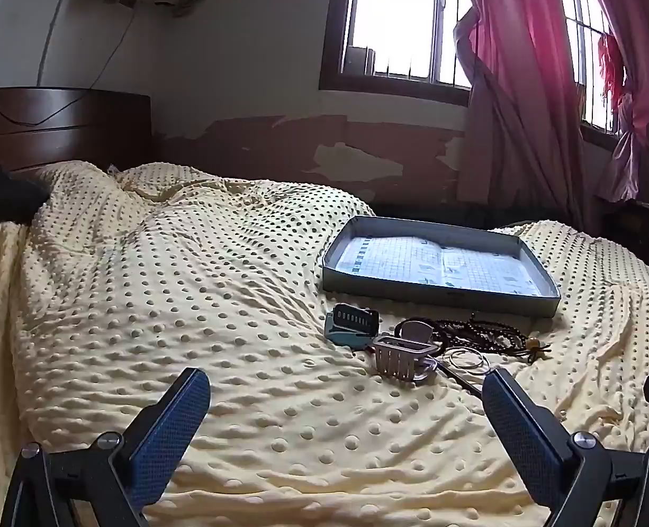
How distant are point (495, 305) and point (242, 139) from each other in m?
1.328

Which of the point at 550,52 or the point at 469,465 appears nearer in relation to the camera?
the point at 469,465

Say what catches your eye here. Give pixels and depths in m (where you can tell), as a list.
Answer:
- window (404, 0)
- small plastic basket (402, 357): 0.270 m
- wooden headboard (39, 127)
- grey shallow tray (436, 297): 0.409 m
- dark bead necklace (478, 333)

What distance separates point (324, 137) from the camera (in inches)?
52.52

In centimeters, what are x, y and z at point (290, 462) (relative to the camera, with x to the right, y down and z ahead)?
(-2.3, 12.2, 17.4)

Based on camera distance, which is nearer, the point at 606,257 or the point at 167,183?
the point at 606,257

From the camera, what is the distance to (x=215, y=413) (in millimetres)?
195

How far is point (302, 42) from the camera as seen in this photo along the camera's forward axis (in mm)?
1211

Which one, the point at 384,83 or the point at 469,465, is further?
the point at 384,83

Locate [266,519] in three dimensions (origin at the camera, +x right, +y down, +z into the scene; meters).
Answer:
(-0.033, 0.134, 0.131)

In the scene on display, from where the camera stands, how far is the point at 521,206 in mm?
1208

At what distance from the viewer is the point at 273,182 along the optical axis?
34.35 inches

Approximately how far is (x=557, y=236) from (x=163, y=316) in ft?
2.569

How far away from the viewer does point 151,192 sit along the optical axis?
31.29 inches

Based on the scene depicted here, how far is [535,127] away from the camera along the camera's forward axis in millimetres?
1053

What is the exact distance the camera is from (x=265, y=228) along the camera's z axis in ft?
1.849

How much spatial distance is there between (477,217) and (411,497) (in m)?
1.259

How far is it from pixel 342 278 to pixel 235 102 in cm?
126.5
